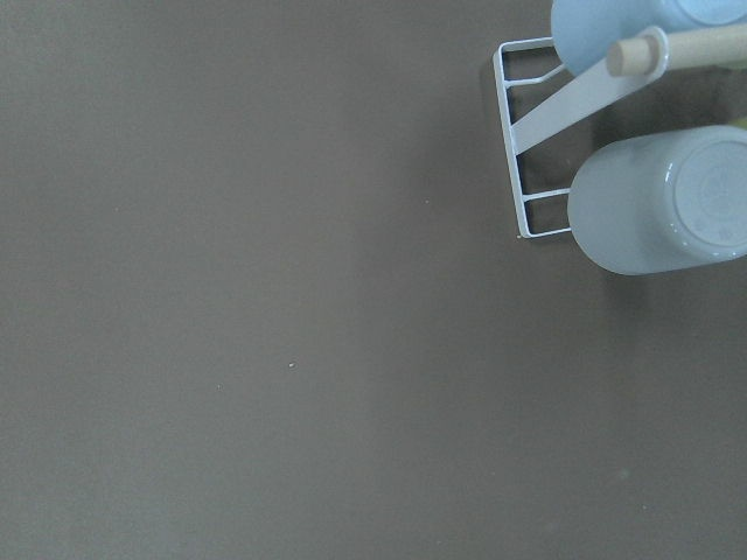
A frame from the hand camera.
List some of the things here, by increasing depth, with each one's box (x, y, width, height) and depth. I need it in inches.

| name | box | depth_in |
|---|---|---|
| white metal mug rack | [493, 24, 254, 214] | 8.1 |
| white mug | [568, 126, 179, 149] | 8.9 |

